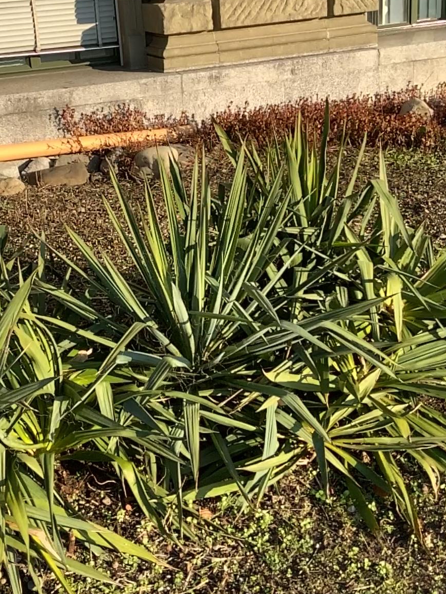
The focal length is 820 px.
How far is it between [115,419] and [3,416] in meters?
0.30

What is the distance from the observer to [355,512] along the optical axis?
2248 mm

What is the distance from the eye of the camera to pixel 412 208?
14.1 feet

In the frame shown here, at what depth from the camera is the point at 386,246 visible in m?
2.63

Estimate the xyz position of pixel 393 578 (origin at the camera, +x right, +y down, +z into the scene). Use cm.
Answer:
(40, 67, 205)

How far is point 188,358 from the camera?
7.95 ft

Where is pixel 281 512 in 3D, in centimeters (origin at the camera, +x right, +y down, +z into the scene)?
(15, 56, 223)

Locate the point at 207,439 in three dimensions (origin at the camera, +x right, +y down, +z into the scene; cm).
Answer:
(-5, 42, 246)

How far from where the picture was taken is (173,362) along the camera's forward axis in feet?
7.53

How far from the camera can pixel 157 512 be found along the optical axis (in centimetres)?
222

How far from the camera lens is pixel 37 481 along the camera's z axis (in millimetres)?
2184

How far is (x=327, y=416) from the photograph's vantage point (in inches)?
95.3

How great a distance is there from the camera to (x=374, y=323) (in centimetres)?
250
